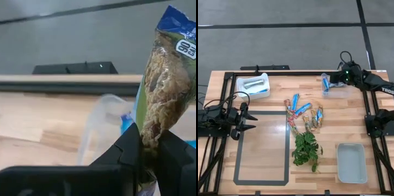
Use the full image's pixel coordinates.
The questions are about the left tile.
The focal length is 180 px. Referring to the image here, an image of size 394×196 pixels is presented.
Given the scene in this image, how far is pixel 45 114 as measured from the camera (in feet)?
1.19

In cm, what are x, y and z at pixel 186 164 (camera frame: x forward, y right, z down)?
(5.5, 3.0, 2.2)

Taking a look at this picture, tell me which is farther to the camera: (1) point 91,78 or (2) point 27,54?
(2) point 27,54

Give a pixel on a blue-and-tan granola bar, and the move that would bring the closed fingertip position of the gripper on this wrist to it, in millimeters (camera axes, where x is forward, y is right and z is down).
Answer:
[182,77], offset (-26, 11, -29)

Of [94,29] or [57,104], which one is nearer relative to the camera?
[57,104]

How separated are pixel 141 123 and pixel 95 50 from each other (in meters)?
1.42

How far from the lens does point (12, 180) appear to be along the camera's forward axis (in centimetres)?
3.9

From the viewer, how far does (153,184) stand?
8.7cm

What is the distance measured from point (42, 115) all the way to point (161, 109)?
314mm

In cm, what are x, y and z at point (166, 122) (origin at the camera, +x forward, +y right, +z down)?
(8.1, 3.3, 1.2)

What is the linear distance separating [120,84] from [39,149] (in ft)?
0.61

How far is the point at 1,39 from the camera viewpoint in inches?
83.54

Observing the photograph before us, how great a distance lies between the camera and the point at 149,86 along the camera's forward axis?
0.09 meters

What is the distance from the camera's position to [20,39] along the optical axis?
1964mm

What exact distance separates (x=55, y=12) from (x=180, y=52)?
2.10m

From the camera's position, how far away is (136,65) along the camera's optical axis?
1.23 metres

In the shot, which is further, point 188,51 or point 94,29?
point 94,29

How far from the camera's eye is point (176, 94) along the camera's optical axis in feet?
0.26
